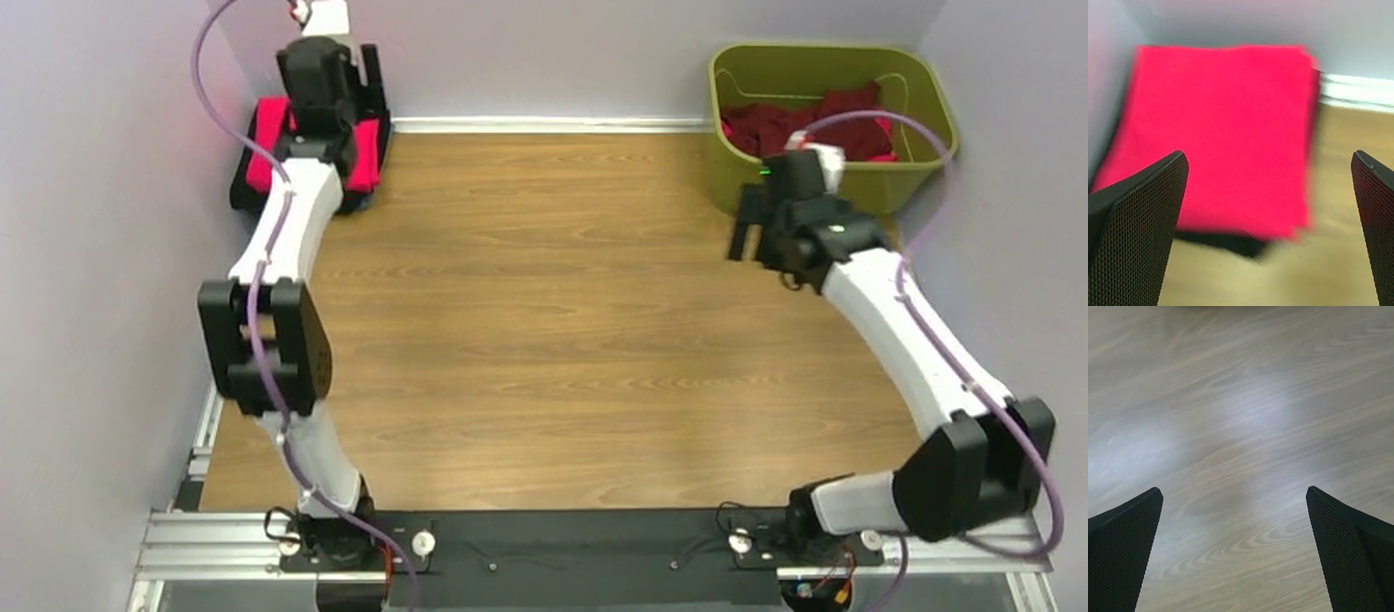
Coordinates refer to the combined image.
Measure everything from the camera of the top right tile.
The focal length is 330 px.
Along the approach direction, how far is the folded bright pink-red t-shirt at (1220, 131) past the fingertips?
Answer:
Roughly 13.8 cm ahead of the tips.
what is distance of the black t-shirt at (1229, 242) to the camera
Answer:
Approximately 37.1 cm.
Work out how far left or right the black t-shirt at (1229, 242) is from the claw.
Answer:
Around 5.3 cm left.
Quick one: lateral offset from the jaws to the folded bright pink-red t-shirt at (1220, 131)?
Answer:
For the folded bright pink-red t-shirt at (1220, 131): 6.1 cm left.
